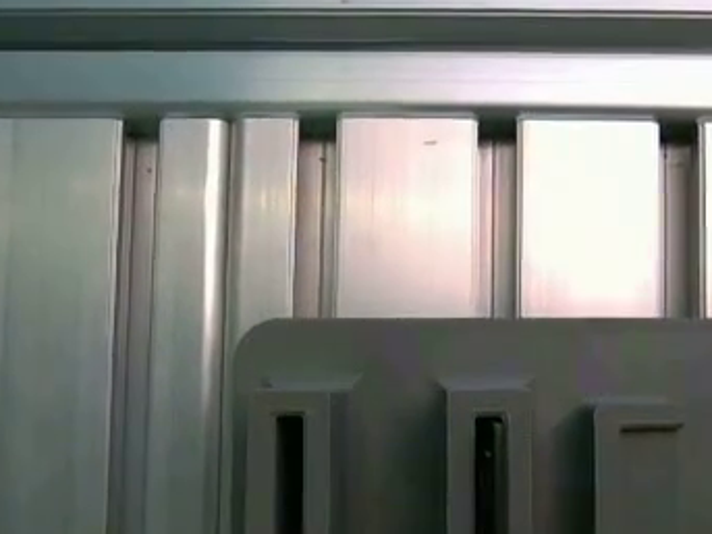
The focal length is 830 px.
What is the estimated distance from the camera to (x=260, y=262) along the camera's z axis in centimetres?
18.1

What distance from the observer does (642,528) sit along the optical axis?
0.152 meters

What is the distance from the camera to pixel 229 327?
18.0 centimetres

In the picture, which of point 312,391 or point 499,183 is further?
point 499,183

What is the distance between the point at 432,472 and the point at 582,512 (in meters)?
0.031

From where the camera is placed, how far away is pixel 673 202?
17.9 cm

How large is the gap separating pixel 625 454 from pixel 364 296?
0.063 meters

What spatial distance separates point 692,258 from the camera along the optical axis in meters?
0.176

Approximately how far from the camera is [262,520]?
0.148m

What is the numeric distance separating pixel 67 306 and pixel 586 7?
0.131 meters

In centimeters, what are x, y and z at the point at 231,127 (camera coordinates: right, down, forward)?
(-2.7, -3.0, 18.8)

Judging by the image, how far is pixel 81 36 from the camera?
0.634 ft

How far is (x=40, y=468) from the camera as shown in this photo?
179 millimetres

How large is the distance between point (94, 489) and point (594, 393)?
10.8 cm

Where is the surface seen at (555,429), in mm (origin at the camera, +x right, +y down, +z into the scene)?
(41, 33, 163)

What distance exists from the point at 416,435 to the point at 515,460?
2.6 cm

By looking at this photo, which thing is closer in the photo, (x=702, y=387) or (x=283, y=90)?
(x=702, y=387)

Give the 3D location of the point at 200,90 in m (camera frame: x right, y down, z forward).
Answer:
(-0.034, -0.038, 0.187)

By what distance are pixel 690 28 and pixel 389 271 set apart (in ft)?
0.281

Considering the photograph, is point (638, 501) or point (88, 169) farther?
point (88, 169)

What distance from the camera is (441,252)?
0.585ft
